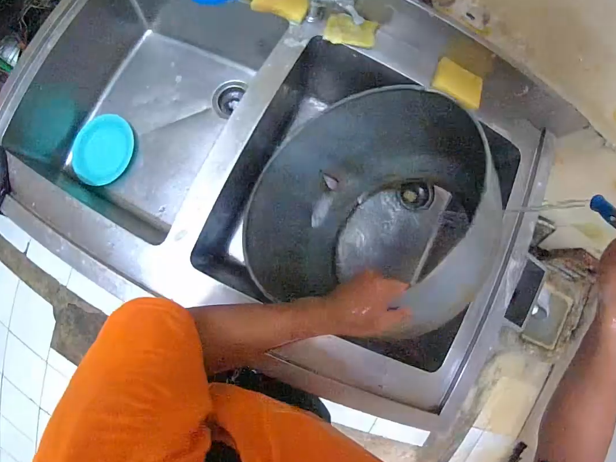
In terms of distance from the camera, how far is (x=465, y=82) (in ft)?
2.04

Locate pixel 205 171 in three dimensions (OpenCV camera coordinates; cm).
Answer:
(-17.9, -10.2, 58.9)

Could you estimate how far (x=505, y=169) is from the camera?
2.124 ft

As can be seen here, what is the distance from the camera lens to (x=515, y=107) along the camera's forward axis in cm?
62.9

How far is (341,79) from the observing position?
2.793 ft

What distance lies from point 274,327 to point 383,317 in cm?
14.1

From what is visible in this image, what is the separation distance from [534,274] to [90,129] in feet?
5.42

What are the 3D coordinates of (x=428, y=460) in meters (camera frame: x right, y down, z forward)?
(0.588, 1.183, 1.458)

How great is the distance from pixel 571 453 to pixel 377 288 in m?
0.31

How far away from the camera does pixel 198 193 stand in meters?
0.58

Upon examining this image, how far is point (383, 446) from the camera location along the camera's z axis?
1437 millimetres

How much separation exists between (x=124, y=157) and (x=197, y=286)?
505 millimetres

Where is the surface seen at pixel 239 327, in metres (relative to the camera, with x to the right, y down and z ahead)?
(-0.076, 0.106, 0.374)

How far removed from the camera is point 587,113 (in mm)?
527

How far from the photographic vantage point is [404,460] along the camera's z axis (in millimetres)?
1432

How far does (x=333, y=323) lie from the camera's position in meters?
0.42

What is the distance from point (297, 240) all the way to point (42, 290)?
1.40 m
